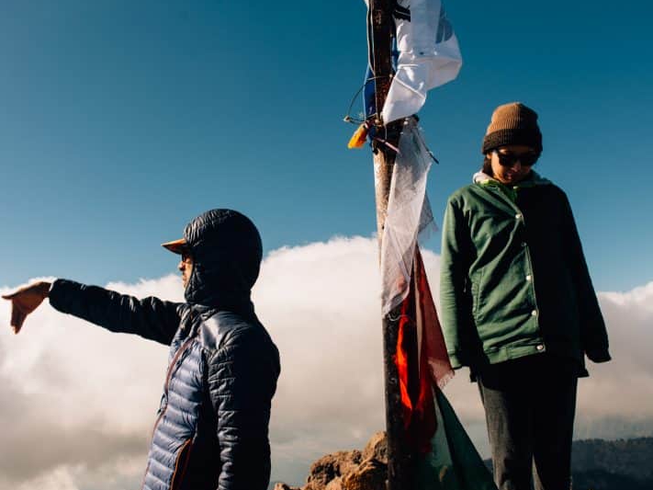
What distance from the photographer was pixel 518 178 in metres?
3.52

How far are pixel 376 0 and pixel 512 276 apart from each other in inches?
94.5

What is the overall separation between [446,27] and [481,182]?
4.45 ft

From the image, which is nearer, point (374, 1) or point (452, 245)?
point (452, 245)

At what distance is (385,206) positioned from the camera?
397 cm

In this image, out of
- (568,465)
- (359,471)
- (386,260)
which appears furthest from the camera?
(359,471)

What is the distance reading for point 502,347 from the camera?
125 inches

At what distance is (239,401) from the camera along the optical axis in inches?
89.9

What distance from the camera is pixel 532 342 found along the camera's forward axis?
309 cm

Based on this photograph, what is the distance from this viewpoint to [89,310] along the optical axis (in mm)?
3303

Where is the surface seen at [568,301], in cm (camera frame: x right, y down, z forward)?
(145, 34, 326)

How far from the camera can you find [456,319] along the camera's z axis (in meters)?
3.32

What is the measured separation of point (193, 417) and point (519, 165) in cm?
248

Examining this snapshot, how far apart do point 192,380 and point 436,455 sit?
1.87 metres

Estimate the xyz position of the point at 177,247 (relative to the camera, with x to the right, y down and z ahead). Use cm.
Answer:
(-82, 2, 295)

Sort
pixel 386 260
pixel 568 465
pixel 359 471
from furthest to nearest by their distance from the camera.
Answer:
pixel 359 471, pixel 386 260, pixel 568 465

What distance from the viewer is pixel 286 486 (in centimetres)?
971

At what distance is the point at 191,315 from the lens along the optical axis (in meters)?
2.77

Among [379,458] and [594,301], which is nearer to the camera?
[594,301]

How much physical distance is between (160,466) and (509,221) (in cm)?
243

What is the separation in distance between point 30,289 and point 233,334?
173 cm

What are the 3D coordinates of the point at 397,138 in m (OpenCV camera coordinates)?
(0.52, -0.78, 4.02)

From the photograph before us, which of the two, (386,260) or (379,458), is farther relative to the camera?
(379,458)
